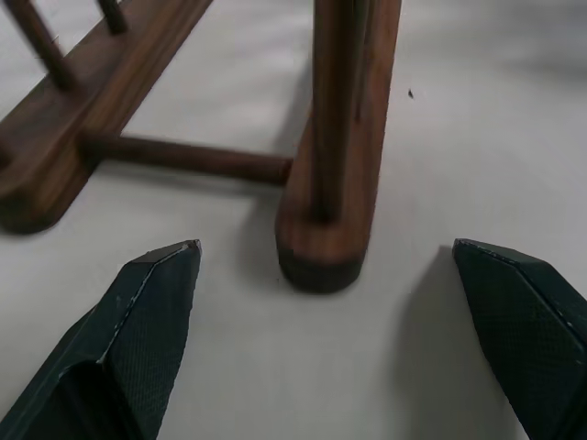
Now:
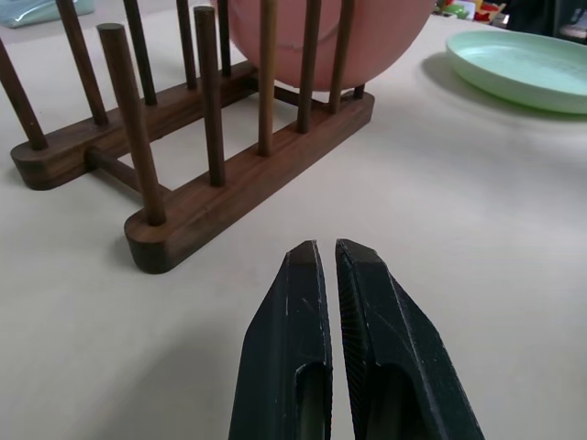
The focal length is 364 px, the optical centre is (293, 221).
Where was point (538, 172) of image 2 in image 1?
out of view
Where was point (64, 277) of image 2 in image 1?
[150, 230]
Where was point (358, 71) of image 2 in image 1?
out of view
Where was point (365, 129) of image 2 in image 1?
out of view
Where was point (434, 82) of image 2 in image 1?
out of view
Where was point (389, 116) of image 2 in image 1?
out of view
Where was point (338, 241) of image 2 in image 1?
on the gripper
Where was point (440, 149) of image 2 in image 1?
out of view
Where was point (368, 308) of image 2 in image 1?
on the gripper
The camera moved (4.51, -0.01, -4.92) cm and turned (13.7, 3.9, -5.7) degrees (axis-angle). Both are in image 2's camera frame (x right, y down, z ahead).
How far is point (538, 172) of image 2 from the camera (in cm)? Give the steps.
In image 1: out of view, so can't triangulate
Depth by eye ≈ 24.3 cm
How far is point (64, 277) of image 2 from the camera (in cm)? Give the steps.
In image 1: (150, 230)
Lens distortion: small
Without the rotation = (150, 230) rotated by (-13.7, -3.9, 5.7) degrees = (111, 304)
Parallax in x = 111 - 64 = 47 px
Pixels from centre = 111 - 293 = -182 px
Depth = (focal length × move right - pixels from centre × move ahead) / parallax = (364 × 4.51 - (-182) × (-4.92)) / 47 = (1641.64 - 895.44) / 47 = 746.2 / 47 = 15.9 cm
